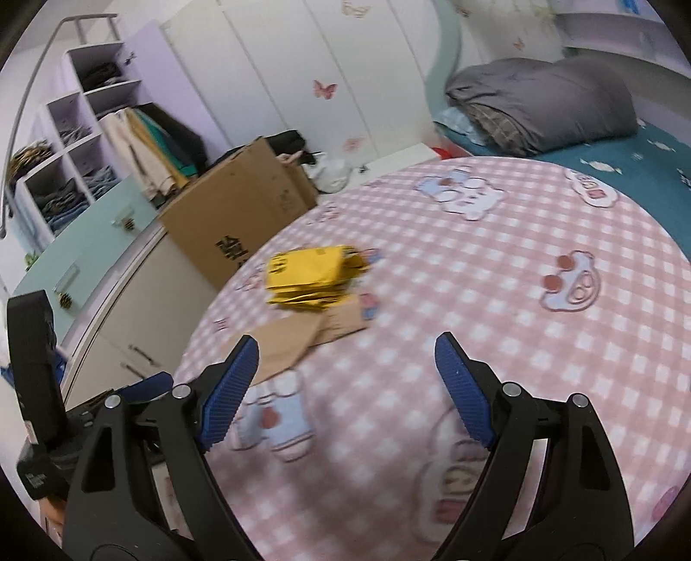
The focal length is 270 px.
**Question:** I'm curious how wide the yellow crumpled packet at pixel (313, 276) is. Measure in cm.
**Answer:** about 5.7 centimetres

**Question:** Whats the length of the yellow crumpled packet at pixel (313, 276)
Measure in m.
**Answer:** about 0.095 metres

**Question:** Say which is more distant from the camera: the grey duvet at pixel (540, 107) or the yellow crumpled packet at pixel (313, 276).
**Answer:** the grey duvet

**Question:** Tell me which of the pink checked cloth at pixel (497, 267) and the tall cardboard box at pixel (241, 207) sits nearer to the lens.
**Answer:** the pink checked cloth

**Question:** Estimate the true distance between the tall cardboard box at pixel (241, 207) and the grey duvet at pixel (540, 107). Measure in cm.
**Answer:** about 111.1 centimetres

